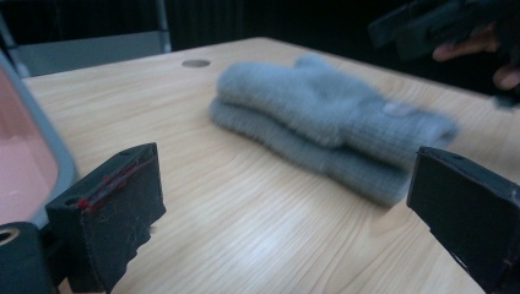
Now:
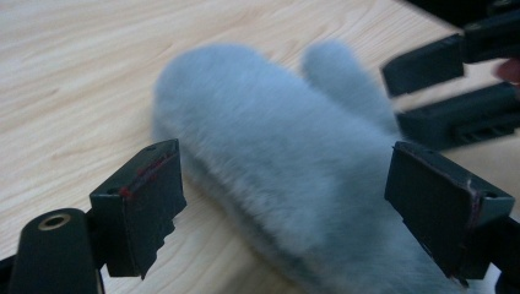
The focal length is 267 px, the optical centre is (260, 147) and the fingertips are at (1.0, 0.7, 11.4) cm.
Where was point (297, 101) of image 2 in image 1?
[291, 72]
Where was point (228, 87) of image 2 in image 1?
[258, 68]
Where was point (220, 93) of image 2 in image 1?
[255, 71]
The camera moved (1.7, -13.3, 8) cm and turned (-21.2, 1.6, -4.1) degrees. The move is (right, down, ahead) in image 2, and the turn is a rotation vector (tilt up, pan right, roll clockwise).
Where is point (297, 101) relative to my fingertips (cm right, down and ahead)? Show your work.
Same point in image 1: (291, 72)
Lens distortion: small
With the camera's turn undone = (291, 72) rotated by (21.2, -1.6, 4.1) degrees = (299, -50)
Shift in y = -50 - 101 = -151 px
Pixels from centre = -50 - 147 = -197 px
Depth = (focal length * move down - pixels from centre * move ahead) / shift = (267 * (-13.3) - (-197) * 8) / (-151) = (-3551.1 - (-1576)) / (-151) = -1975.1 / (-151) = 13.1 cm
Right of the camera = (x - centre x) * depth / focal length = (297 - 260) * 13.1 / 267 = 1.8 cm
Down from the camera = (y - centre y) * depth / focal length = (101 - 147) * 13.1 / 267 = -2.3 cm
From the fingertips = (right, down, depth) - fingertips = (1.8, -2.3, 13.1) - (1.0, 0.7, 11.4) = (0.8, -3.0, 1.7) cm
Would closing now pinch that exact spot? no
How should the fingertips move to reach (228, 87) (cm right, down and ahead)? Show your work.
Same point in image 1: (258, 68)
Lens distortion: small
With the camera's turn undone = (258, 68) rotated by (21.2, -1.6, 4.1) degrees = (260, -59)
Shift in y = -59 - 87 = -146 px
Pixels from centre = -59 - 147 = -206 px
Depth = (focal length * move down - pixels from centre * move ahead) / shift = (267 * (-13.3) - (-206) * 8) / (-146) = (-3551.1 - (-1648)) / (-146) = -1903.1 / (-146) = 13.0 cm
Right of the camera = (x - centre x) * depth / focal length = (228 - 260) * 13.0 / 267 = -1.6 cm
Down from the camera = (y - centre y) * depth / focal length = (87 - 147) * 13.0 / 267 = -2.9 cm
From the fingertips = (right, down, depth) - fingertips = (-1.6, -2.9, 13.0) - (1.0, 0.7, 11.4) = (-2.6, -3.6, 1.6) cm
Would closing now pinch that exact spot? no
